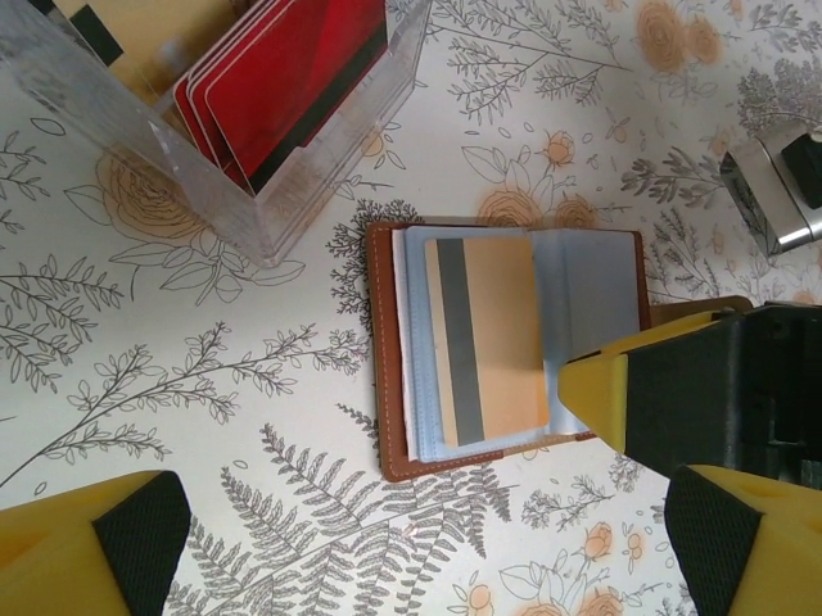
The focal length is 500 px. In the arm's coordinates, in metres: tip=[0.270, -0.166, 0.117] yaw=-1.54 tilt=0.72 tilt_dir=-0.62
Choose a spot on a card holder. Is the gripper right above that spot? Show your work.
Card holder: pixel (391, 385)
Spot straight below the gripper: (291, 428)
Error right in the image ≈ 0.037 m
Error up in the image ≈ 0.015 m
Image right, in the arm's axes = (cos(yaw), sin(yaw)) = (cos(-1.54), sin(-1.54)) = (0.031, -1.000)
Image up, in the arm's axes = (-sin(yaw), cos(yaw)) = (1.000, 0.031)
Move = error right · image right + error up · image up = 0.037 · (0.031, -1.000) + 0.015 · (1.000, 0.031) = (0.016, -0.037) m
Target = tip + move = (0.270, -0.166) + (0.016, -0.037) = (0.286, -0.203) m
Distance to move = √(0.016² + (-0.037)²) = 0.040 m
Lined up (within 0.02 m)? 0.040 ≥ 0.02, so no
